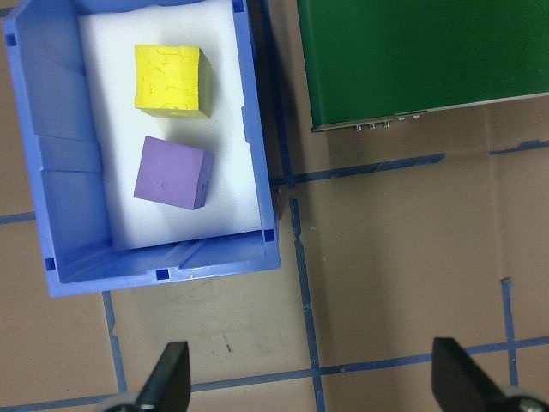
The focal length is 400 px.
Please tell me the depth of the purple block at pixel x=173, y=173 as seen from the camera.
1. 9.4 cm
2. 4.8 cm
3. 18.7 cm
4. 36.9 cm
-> 4. 36.9 cm
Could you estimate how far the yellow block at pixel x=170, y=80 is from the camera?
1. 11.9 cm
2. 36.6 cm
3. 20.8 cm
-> 2. 36.6 cm
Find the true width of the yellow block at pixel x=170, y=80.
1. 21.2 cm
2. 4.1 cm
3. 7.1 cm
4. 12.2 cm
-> 3. 7.1 cm
